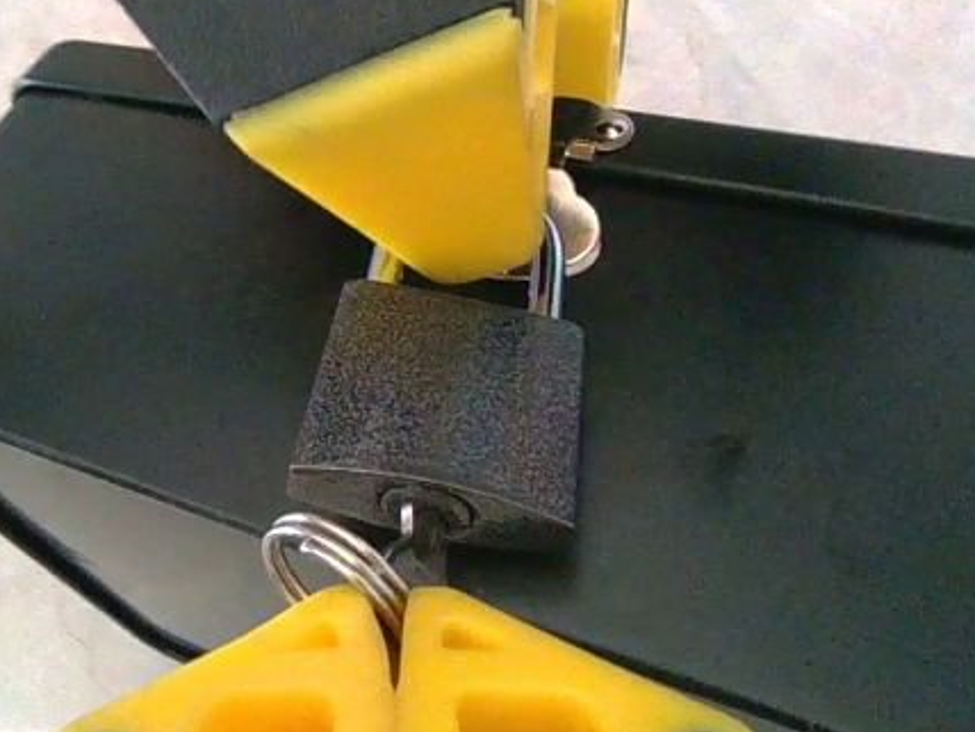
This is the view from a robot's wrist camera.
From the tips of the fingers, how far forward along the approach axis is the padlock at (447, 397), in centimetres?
around 2.1 centimetres

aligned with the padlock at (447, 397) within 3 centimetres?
yes

